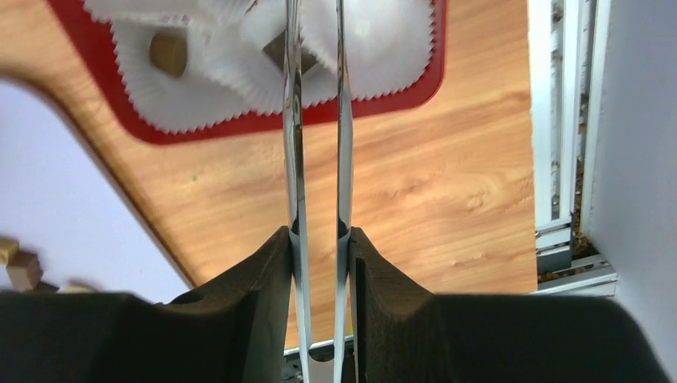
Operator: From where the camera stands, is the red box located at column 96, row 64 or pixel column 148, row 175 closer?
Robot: red box located at column 96, row 64
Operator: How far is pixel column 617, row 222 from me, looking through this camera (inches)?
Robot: 13.7
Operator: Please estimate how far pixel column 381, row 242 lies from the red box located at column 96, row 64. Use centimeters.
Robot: 26.2
